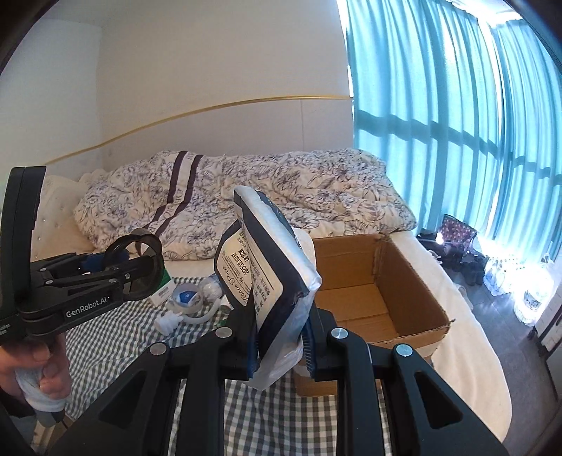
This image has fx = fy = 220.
**Question:** depth from camera for pixel x=166, y=301
I need it in centimetres. Roughly is fine. Don't use digits.
**Answer:** Fifty-two centimetres

**Question:** Report the point-to-point distance between pixel x=201, y=183 and pixel x=166, y=301. I need it in centimetres. Roughly is fine. Don't use digits.
**Answer:** Sixty-seven centimetres

**Question:** What's the spatial distance between pixel x=97, y=217 and pixel x=391, y=114 in centimetres? Roughly is fine. Don't use digits.
**Answer:** One hundred eighty-three centimetres

**Question:** How far does pixel x=181, y=167 sit from pixel x=297, y=78 in centimetres? Roughly is fine. Don't use digits.
**Answer:** Eighty-six centimetres

**Question:** From the camera, how far is pixel x=97, y=217 in centimetres? Roughly is fine. Don't use digits.
**Answer:** Seventy-seven centimetres

**Question:** What's the depth of pixel x=391, y=114 in this frame in centimetres? Roughly is fine. Don't use digits.
**Answer:** One hundred sixteen centimetres

